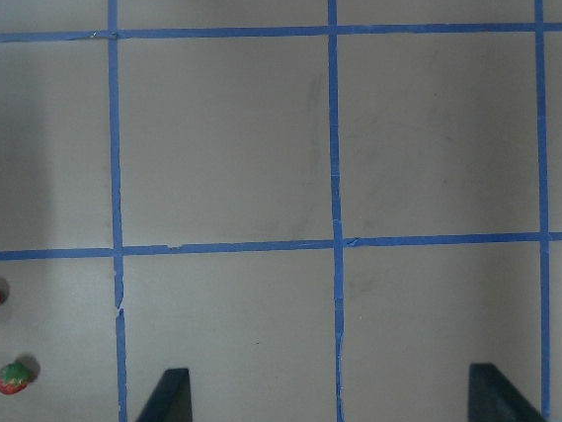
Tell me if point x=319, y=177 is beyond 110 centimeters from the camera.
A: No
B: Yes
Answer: A
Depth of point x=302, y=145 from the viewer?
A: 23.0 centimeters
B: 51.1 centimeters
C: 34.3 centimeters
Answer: B
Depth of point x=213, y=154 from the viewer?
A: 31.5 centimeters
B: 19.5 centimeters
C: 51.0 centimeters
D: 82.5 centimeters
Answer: C
